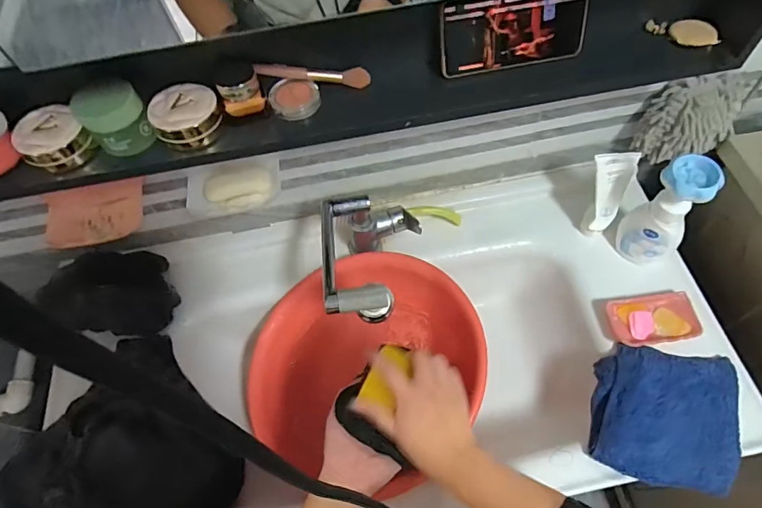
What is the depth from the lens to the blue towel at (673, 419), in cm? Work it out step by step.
Edge pixels: (590, 427), (740, 427)
Actual span parallel to the image plane: about 21.0 cm
Span in pixels = 740 - 590 = 150 px
Focal length: about 430 px
Distance from the camera = focal length * actual span / span in pixels = 430 * 21.0 / 150 = 60.2 cm
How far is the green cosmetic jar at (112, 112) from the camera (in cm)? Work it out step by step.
Edge pixels: (91, 83), (138, 154)
Actual span parallel to the image plane: about 9.3 cm
Span in pixels = sqrt((138 - 91)^2 + (154 - 83)^2) = 85 px
Distance from the camera = focal length * actual span / span in pixels = 430 * 9.3 / 85 = 47.0 cm
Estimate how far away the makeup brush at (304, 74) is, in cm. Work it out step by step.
Edge pixels: (256, 74), (370, 78)
Actual span parallel to the image plane: about 13.1 cm
Span in pixels = sqrt((370 - 256)^2 + (78 - 74)^2) = 114 px
Distance from the camera = focal length * actual span / span in pixels = 430 * 13.1 / 114 = 49.4 cm
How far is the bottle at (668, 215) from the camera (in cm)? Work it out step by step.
Edge pixels: (711, 158), (626, 260)
Actual span parallel to the image plane: about 20.0 cm
Span in pixels = sqrt((711 - 626)^2 + (260 - 158)^2) = 133 px
Distance from the camera = focal length * actual span / span in pixels = 430 * 20.0 / 133 = 64.7 cm
